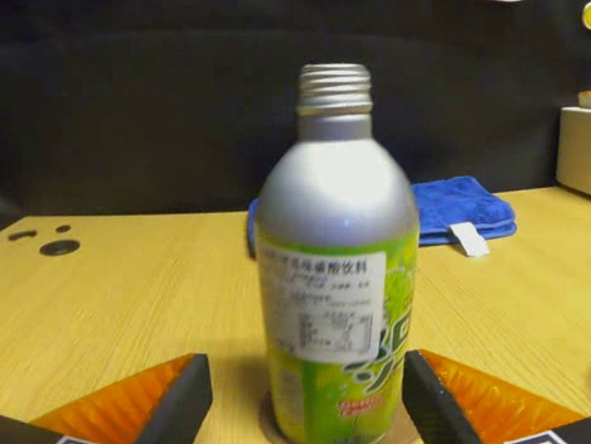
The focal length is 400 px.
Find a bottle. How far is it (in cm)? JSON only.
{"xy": [334, 215], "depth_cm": 12.4}
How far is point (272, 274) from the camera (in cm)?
13.8
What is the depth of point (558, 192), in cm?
63.1
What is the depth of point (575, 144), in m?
0.608
